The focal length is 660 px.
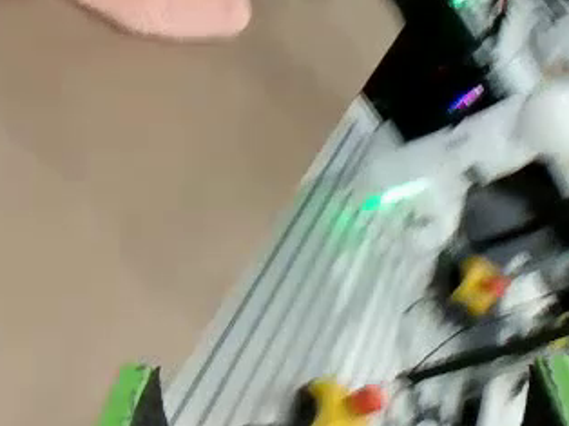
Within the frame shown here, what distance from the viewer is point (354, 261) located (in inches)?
40.23

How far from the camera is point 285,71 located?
0.801 metres

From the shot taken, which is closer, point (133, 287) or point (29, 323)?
point (29, 323)

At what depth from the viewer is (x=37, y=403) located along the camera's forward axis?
419mm

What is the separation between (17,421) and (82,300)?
10.9cm

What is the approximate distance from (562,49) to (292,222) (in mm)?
2437

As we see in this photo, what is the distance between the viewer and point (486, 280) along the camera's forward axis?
1.183m

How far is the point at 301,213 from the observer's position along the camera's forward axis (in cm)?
96.5

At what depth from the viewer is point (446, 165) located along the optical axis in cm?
105.0

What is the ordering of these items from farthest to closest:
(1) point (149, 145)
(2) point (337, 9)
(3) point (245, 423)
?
(2) point (337, 9), (3) point (245, 423), (1) point (149, 145)

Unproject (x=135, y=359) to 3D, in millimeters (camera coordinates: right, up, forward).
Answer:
(-117, -113, 494)

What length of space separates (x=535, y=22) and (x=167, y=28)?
2.379 metres

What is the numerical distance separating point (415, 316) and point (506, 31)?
1.461m

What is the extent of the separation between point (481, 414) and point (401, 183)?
1.388 ft

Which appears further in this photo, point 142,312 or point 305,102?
point 305,102

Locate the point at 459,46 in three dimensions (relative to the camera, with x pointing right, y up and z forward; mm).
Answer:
(544, 524, 1966)

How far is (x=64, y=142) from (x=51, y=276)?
0.114 m

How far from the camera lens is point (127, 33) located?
0.612 meters

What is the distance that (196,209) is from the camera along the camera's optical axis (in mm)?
601

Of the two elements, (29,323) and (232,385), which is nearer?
(29,323)

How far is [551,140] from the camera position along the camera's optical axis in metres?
0.944

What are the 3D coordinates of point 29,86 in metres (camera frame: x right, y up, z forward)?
(-0.209, 0.101, 0.504)

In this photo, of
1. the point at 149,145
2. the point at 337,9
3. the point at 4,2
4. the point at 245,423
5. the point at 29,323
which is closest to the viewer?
the point at 29,323
